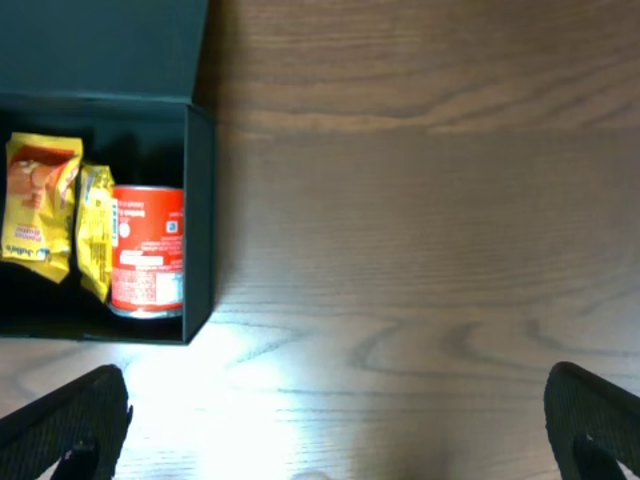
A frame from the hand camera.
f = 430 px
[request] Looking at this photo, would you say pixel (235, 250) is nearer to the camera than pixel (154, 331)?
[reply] no
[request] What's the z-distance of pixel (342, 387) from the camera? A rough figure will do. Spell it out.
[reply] four hundred twenty-two millimetres
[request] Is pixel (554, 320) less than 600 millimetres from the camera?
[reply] yes
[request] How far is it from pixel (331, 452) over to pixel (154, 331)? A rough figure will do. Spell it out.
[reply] two hundred sixteen millimetres
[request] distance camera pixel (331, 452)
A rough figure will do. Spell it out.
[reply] four hundred thirty-one millimetres
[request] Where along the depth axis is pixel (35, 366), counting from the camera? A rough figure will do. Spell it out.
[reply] four hundred seventeen millimetres
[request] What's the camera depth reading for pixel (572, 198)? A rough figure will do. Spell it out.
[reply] three hundred ninety-nine millimetres
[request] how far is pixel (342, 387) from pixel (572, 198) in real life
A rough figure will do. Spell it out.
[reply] two hundred eighty-four millimetres
